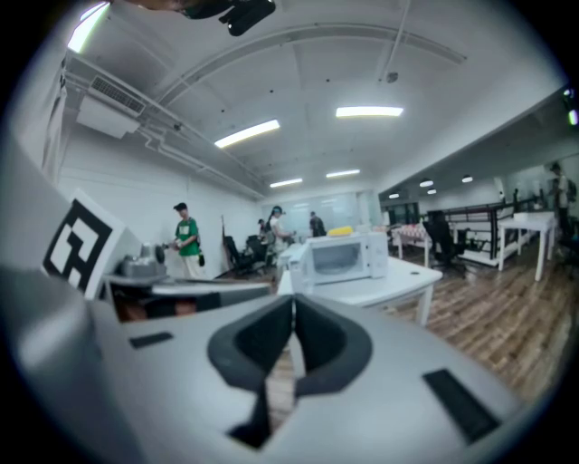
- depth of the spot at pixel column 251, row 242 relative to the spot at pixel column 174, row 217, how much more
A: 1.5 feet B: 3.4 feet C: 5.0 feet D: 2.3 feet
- C: 5.0 feet
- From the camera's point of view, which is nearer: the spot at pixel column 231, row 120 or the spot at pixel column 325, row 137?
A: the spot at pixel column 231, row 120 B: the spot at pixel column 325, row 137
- A: the spot at pixel column 231, row 120
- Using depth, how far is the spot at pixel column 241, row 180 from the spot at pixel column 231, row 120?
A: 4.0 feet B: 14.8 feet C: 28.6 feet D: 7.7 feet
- D: 7.7 feet
